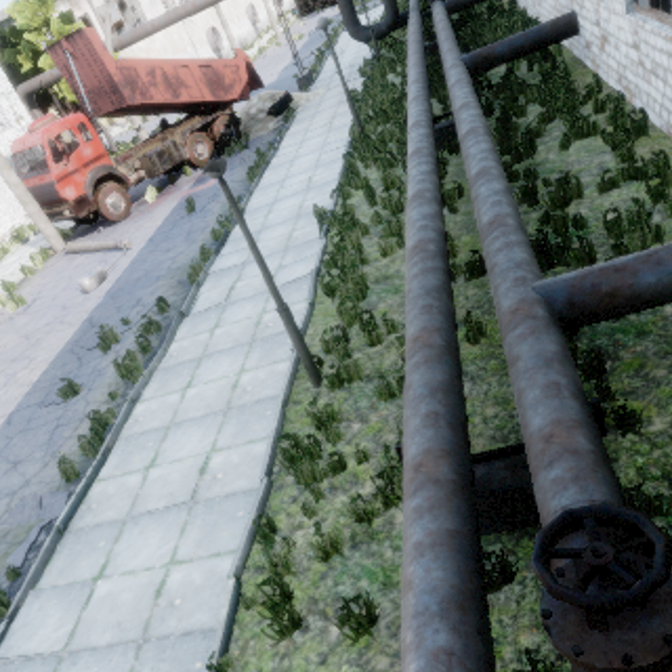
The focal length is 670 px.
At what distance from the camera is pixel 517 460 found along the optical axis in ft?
20.1

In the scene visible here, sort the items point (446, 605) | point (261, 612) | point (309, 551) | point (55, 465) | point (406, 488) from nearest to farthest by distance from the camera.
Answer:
point (446, 605) < point (406, 488) < point (261, 612) < point (309, 551) < point (55, 465)

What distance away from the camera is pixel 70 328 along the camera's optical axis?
16.3 metres

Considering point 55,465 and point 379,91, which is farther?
point 379,91

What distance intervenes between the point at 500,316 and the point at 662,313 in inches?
92.2

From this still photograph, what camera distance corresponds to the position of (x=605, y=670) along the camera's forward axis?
323cm

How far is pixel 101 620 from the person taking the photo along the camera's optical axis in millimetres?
7060

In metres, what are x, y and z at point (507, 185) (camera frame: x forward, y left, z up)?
(10.09, -2.46, 2.12)

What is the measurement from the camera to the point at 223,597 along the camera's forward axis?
669 centimetres

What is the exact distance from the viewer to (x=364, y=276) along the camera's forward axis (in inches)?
455

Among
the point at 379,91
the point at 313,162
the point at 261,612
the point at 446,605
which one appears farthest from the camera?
the point at 379,91

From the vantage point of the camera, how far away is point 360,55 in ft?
119

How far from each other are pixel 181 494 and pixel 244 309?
5252 millimetres

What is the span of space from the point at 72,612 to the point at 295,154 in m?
18.0

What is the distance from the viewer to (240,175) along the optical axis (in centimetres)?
2338

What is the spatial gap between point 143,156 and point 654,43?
18.0 meters

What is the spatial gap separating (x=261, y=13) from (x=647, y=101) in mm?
79044

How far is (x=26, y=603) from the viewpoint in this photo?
770 cm

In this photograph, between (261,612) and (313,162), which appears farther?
(313,162)

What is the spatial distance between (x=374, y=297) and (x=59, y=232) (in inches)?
732

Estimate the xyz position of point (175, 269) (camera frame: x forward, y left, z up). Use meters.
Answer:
(17.09, 4.09, 1.59)

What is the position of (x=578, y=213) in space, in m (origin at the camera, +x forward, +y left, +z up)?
(10.54, -3.65, 1.80)

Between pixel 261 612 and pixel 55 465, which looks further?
pixel 55 465
